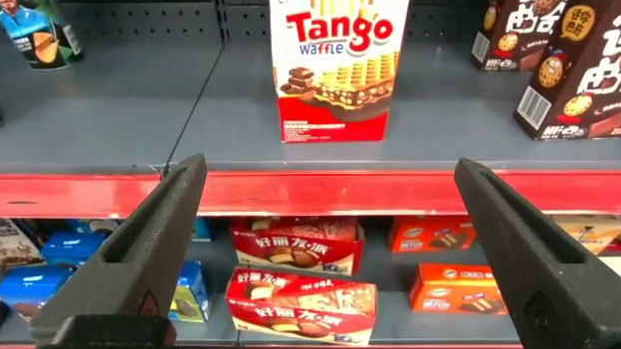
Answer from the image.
depth check: the surface at (x=306, y=70) vs the surface at (x=488, y=237), which is farther
Answer in a sentence.
Answer: Checking the surface at (x=306, y=70) against the surface at (x=488, y=237), the farther from the camera turns out to be the surface at (x=306, y=70).
Estimate the camera's range to the surface at (x=577, y=156). Answer in a sentence.
Answer: The camera is separated from the surface at (x=577, y=156) by 29 cm.
how far is the surface at (x=233, y=103) from the surface at (x=306, y=70) in real life
Answer in a sentence.
Answer: Taking depth into account, the surface at (x=306, y=70) and the surface at (x=233, y=103) are 13 cm apart.
So how far away from us is the surface at (x=338, y=181) in this picture? Answer in a sentence.
Answer: The photo places the surface at (x=338, y=181) at a depth of 28 cm.
From this vantage point, how far off is the surface at (x=576, y=13)? Answer in a sentence.
Answer: Along the camera's viewing axis, the surface at (x=576, y=13) is 26 cm out.
Give me the range from the camera to the surface at (x=220, y=300). Answer in a sentence.
Answer: The distance between the lens and the surface at (x=220, y=300) is 59 cm.
Guess how far the surface at (x=233, y=103) is from the lens. Answer in a sentence.
Answer: The depth of the surface at (x=233, y=103) is 35 cm.
